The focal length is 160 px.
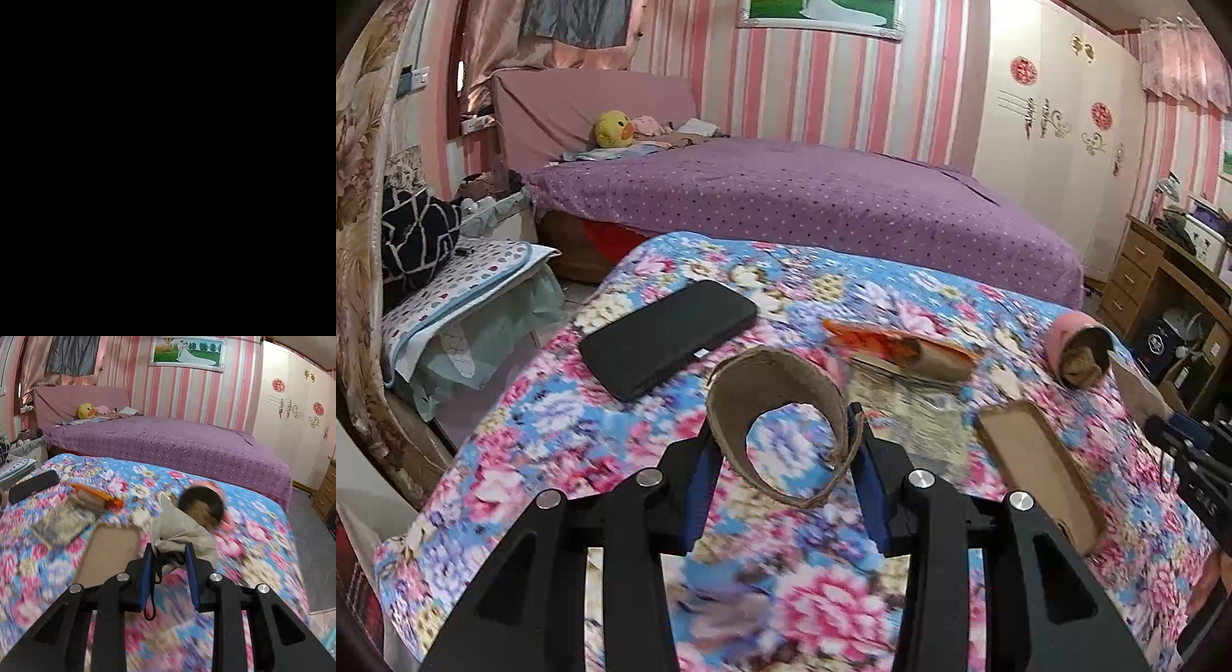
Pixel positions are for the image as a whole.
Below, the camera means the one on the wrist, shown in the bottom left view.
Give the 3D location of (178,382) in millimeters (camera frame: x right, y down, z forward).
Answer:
(175, -2094, 2169)

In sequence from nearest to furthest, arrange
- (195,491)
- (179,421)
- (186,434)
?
(195,491), (186,434), (179,421)

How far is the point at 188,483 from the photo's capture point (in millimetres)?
356

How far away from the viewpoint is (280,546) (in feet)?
0.732

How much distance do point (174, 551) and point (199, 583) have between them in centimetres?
4.3

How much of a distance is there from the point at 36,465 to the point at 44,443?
74.3 centimetres

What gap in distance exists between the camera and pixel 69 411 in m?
1.373

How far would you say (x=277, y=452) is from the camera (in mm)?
1800

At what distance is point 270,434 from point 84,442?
7.270 feet

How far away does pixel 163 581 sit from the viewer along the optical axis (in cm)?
17.4

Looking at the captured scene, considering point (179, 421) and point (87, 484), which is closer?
point (87, 484)

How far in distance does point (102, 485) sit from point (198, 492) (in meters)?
0.218

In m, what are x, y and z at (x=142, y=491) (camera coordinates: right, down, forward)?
(-0.053, -0.026, 0.325)

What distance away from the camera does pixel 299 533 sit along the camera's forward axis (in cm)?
102.7

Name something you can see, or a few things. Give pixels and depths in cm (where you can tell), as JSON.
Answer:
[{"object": "clear plastic wrapper", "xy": [64, 522]}, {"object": "pink cup", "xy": [209, 504], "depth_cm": 23.4}, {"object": "black phone", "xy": [34, 486], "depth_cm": 28.6}, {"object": "orange snack wrapper", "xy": [96, 493], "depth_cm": 24.6}, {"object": "bedspread", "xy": [13, 563]}, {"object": "crumpled grey paper wad", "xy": [180, 531], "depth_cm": 12.6}]

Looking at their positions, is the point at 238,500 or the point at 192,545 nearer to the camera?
the point at 192,545

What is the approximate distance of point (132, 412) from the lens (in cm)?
240.8

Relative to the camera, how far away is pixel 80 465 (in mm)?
403
